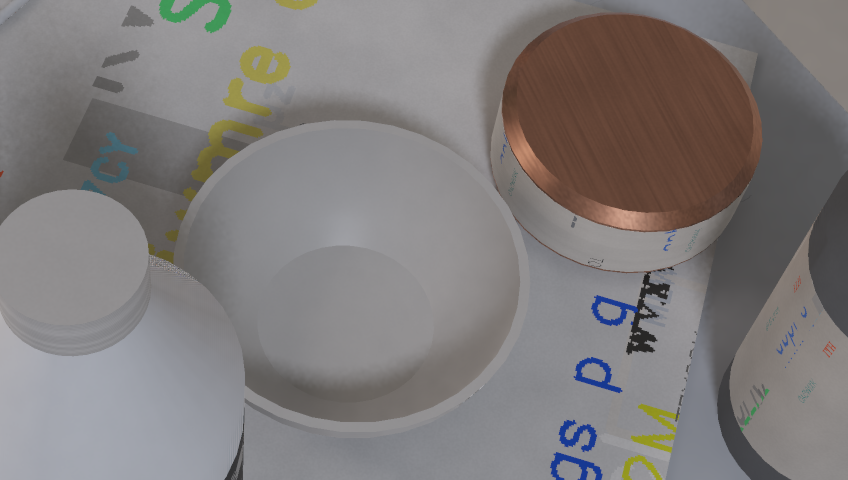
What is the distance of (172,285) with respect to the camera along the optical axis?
1.161ft

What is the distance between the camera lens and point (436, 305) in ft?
1.697

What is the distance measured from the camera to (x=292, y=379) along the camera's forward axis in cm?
50.1

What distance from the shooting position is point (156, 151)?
542 mm

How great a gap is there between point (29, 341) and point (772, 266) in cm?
29.8

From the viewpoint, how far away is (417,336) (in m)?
0.513

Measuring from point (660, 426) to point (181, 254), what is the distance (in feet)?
0.513

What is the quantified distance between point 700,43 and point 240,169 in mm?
159

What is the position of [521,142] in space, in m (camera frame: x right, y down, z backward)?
(0.031, -0.031, -0.518)

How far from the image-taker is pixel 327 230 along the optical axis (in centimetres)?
52.5

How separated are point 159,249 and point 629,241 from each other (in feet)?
0.487

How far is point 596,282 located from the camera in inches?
21.02

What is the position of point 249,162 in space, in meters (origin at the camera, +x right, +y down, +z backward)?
(-0.053, -0.024, -0.501)

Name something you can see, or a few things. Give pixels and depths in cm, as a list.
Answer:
- bowl [358,275]: 52.1 cm

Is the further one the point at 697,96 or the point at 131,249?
the point at 697,96

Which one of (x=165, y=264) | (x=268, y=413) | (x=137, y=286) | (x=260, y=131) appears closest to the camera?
(x=137, y=286)

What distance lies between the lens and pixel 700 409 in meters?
0.516

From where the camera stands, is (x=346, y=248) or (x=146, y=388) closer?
(x=146, y=388)
